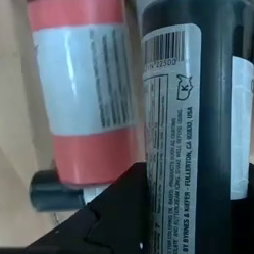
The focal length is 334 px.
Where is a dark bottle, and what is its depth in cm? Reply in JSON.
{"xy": [195, 127], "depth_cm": 8.6}
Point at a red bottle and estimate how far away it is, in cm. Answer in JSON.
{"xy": [81, 86], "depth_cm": 12.3}
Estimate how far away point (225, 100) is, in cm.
8.8
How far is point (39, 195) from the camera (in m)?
0.151
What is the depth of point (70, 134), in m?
0.126
